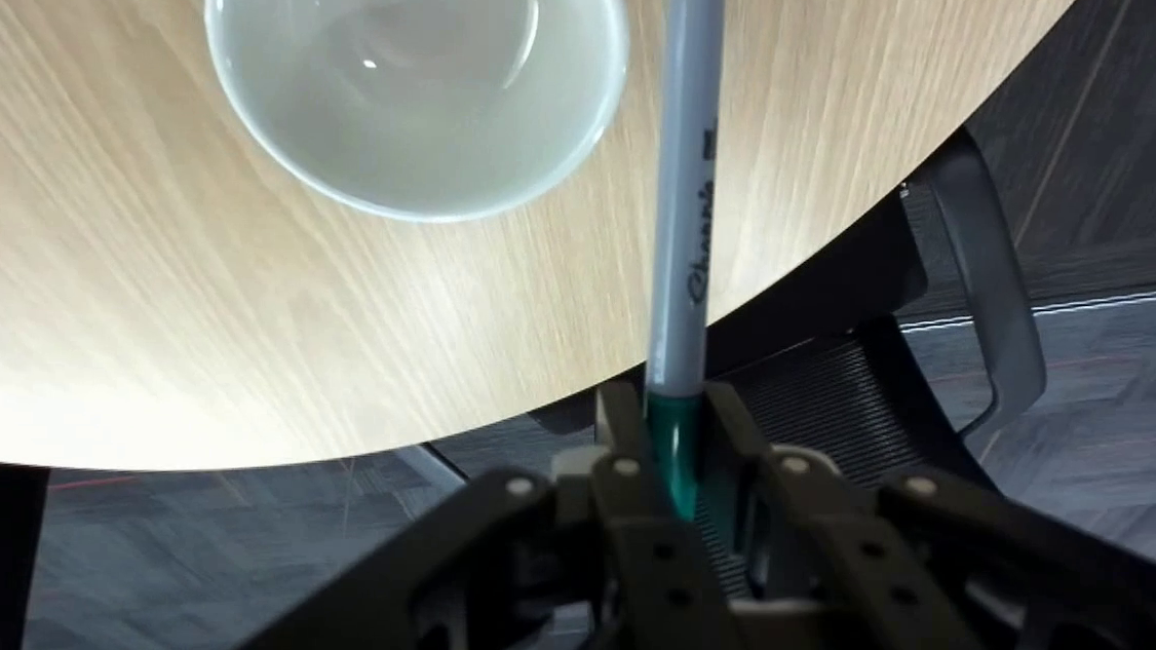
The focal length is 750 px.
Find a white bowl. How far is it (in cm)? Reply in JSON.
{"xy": [423, 91], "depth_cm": 29.7}
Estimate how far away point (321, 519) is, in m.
2.373
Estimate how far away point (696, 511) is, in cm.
16.0
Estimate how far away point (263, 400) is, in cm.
48.7
